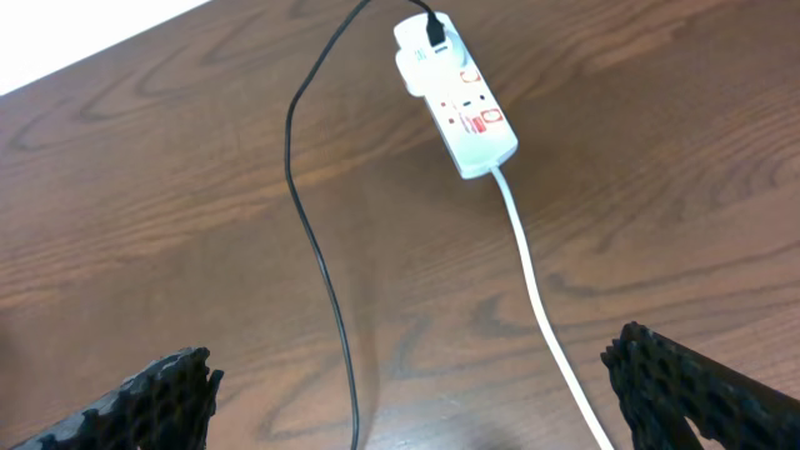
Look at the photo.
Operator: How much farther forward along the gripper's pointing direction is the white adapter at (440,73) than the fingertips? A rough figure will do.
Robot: About 367 mm
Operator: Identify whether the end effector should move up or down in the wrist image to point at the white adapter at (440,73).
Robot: Up
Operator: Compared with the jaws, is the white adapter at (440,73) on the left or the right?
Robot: Right
